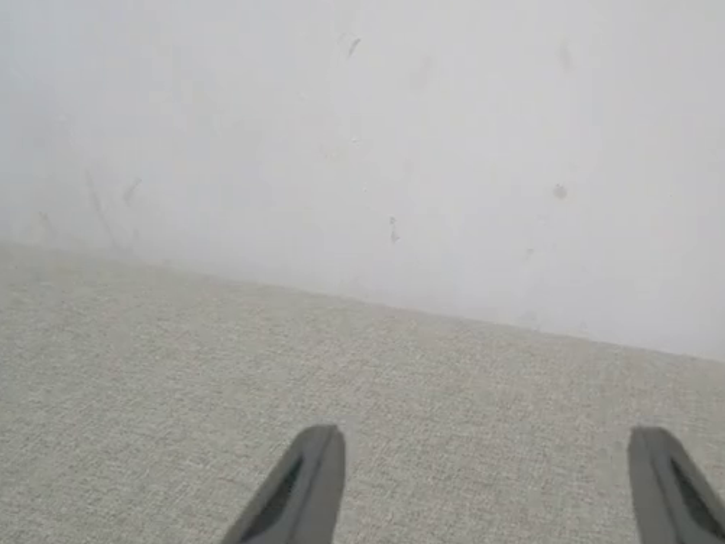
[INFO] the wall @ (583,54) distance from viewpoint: 47.2cm
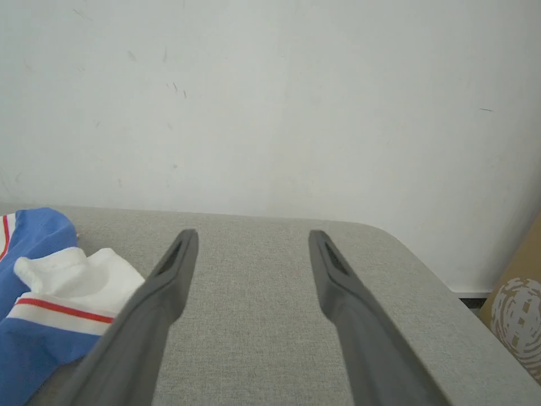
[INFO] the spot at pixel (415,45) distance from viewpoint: 55.5cm
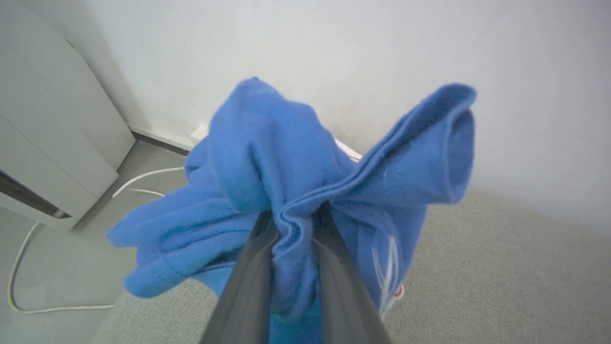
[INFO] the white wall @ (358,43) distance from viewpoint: 35.6cm
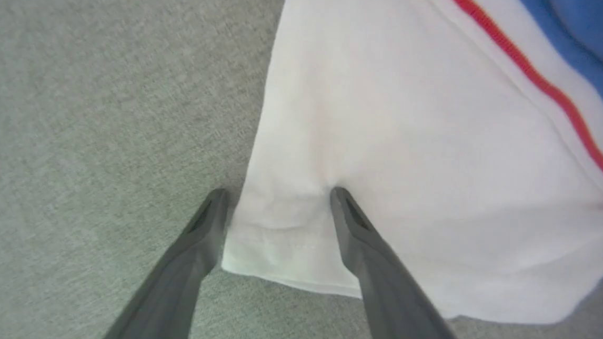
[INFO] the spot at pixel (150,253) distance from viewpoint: 9.3cm
